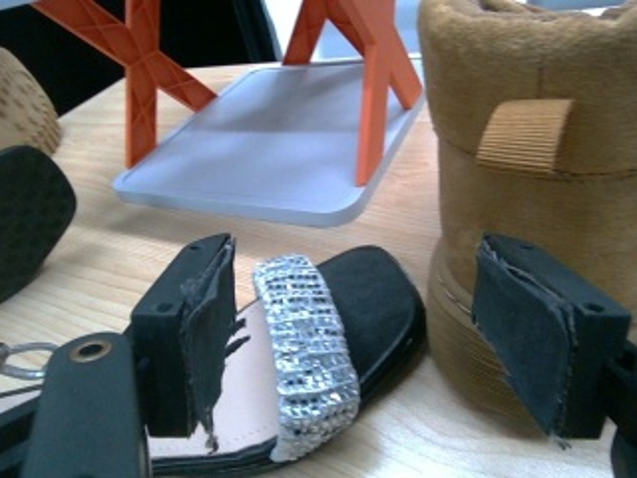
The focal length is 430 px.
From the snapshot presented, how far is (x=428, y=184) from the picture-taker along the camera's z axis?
29.6 centimetres

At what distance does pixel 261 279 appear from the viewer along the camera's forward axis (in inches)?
7.78

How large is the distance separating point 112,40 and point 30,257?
196mm

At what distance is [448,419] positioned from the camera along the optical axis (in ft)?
0.581

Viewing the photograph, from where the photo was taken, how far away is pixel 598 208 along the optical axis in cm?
12.0

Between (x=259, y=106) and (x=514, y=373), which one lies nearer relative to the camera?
(x=514, y=373)

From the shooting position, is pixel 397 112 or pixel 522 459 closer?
pixel 522 459

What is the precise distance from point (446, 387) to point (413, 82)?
0.834ft

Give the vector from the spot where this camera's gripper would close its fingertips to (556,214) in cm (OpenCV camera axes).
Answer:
(6.0, -1.4, 1.3)

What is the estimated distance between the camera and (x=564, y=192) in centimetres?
12.1

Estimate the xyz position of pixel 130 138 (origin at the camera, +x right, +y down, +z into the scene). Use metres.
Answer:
(-0.173, -0.093, 0.396)

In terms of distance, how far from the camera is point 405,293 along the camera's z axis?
209 millimetres

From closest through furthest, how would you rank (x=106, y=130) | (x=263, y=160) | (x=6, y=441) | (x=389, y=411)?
1. (x=6, y=441)
2. (x=389, y=411)
3. (x=263, y=160)
4. (x=106, y=130)

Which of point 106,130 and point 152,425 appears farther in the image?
point 106,130

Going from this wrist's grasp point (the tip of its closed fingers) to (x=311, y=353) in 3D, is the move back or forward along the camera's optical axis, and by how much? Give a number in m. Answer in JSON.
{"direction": "forward", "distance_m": 0.049}

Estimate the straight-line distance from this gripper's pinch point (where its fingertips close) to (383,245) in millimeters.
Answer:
152

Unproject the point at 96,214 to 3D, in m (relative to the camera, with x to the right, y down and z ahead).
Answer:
(-0.194, -0.022, 0.376)

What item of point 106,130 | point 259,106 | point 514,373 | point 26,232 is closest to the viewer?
point 514,373

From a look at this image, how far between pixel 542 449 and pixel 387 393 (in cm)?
6.2

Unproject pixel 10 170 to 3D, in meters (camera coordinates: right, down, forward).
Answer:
(-0.195, -0.044, 0.272)

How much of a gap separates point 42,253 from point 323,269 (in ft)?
0.722

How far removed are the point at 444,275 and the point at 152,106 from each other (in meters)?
0.348

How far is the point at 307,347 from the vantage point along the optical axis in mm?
163

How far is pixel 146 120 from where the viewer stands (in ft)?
1.339

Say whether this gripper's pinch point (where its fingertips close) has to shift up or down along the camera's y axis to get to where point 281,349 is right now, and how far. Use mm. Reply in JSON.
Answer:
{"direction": "down", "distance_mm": 35}

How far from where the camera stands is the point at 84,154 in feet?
1.594
